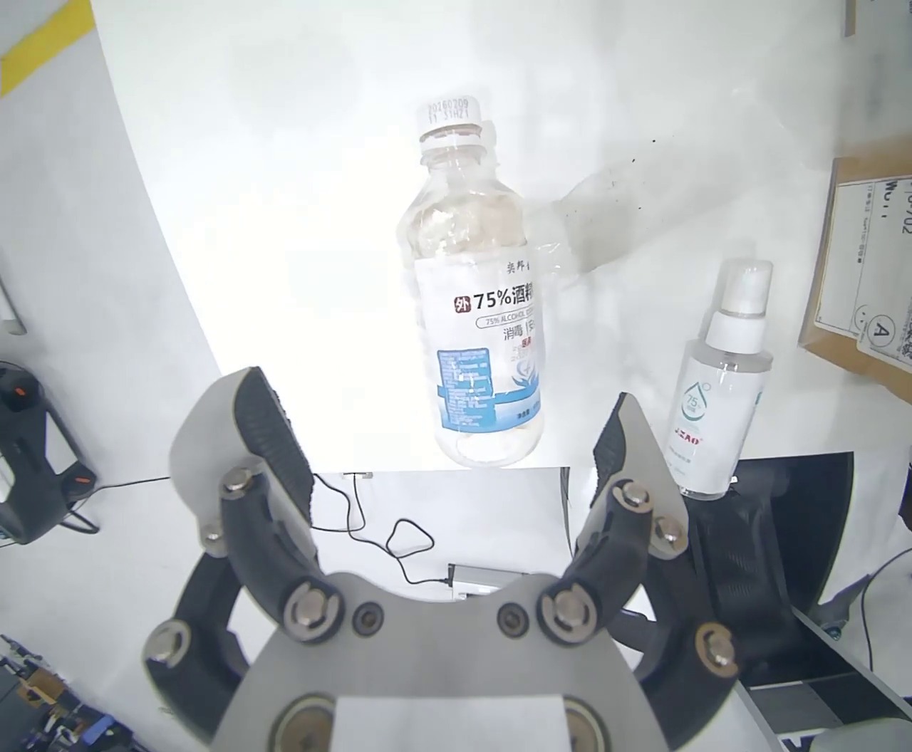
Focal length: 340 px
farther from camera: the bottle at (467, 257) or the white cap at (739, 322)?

The white cap

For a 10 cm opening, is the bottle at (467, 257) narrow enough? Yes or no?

Yes

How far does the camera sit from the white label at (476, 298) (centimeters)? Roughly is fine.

15 cm

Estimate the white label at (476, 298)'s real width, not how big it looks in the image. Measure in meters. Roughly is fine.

0.06 m

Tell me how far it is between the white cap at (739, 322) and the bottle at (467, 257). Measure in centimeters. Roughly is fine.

15 cm

